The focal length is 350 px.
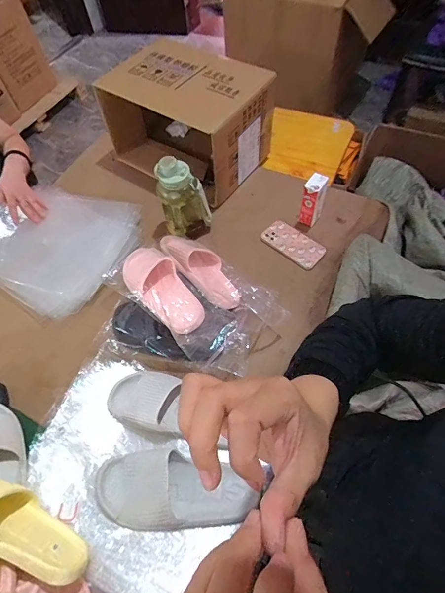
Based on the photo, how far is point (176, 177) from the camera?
772 mm

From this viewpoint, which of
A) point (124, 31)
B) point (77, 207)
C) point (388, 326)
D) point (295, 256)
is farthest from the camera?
point (124, 31)

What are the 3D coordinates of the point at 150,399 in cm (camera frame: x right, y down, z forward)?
(-13.7, 19.5, 66.1)

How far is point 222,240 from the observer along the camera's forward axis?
912 millimetres

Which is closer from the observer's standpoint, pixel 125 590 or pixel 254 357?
pixel 125 590

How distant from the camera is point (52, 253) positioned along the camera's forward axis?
88.0cm

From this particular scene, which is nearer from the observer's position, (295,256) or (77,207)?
(295,256)

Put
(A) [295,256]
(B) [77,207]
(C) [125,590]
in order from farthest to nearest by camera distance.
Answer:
(B) [77,207]
(A) [295,256]
(C) [125,590]

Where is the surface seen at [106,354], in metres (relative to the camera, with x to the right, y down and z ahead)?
(-0.252, 0.127, 0.756)

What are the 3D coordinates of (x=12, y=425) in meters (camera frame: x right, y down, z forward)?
(-0.394, 0.242, 0.652)

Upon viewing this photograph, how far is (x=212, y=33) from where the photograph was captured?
2146 millimetres

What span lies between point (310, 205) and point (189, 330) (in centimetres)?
43.5

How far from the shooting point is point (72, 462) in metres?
0.636

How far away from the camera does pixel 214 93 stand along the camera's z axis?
797 mm

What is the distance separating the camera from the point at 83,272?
844 mm

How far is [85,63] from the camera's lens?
7.371 feet

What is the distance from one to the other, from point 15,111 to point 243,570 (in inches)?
91.21

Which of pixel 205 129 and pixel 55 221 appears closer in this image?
pixel 205 129

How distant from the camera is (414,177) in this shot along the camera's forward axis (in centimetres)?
102.8

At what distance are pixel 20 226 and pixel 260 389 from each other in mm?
946

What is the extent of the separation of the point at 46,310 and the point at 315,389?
0.710 meters

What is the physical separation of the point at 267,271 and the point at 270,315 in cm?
16.0

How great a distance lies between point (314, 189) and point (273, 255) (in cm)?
17.9
